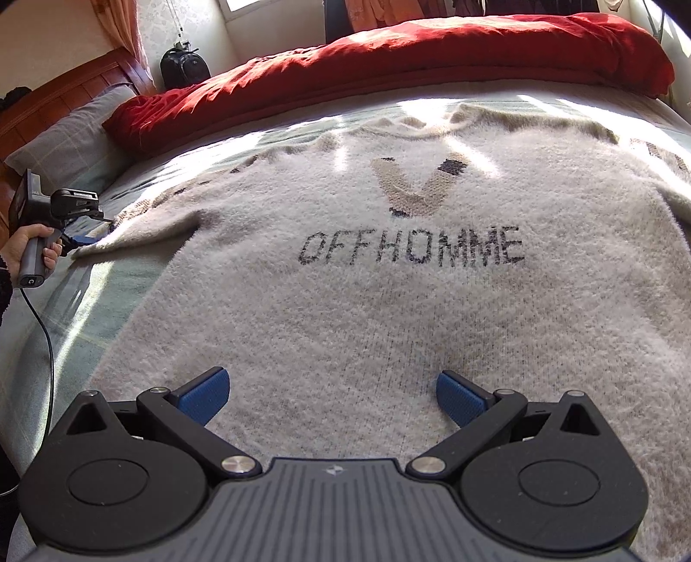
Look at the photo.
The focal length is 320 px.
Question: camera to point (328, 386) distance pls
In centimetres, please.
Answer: I'd estimate 15.6 cm.

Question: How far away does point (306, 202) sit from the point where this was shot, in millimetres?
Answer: It's about 283 mm away.

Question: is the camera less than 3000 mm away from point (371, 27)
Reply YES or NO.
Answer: YES

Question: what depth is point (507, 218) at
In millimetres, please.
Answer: Approximately 194 mm.

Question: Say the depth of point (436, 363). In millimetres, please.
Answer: Point (436, 363) sits about 148 mm away.

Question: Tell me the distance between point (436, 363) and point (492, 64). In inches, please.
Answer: About 27.1 in.

